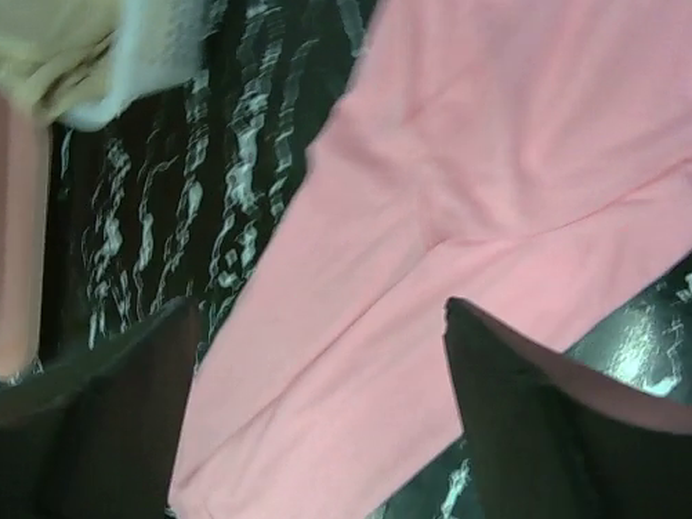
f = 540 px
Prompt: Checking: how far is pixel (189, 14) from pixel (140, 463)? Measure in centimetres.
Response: 39 cm

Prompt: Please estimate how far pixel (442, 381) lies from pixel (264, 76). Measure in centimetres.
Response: 26 cm

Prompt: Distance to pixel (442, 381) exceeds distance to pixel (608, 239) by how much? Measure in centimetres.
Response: 7 cm

